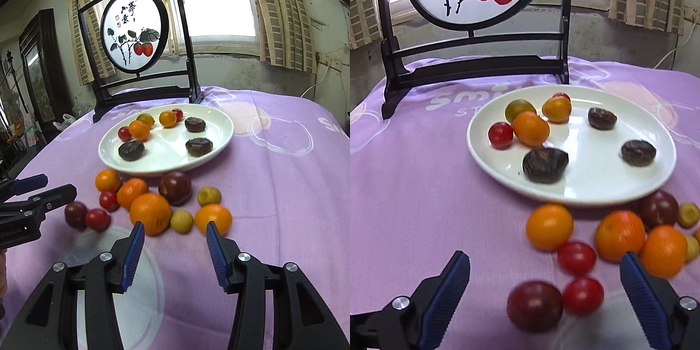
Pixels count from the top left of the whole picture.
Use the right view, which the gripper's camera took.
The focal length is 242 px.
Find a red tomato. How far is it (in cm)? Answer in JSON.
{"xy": [501, 135], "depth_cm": 27.0}
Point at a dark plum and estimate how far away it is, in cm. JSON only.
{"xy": [534, 306], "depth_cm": 14.2}
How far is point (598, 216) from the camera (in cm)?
22.9
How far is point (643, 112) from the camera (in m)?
0.324
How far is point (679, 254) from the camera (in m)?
0.165
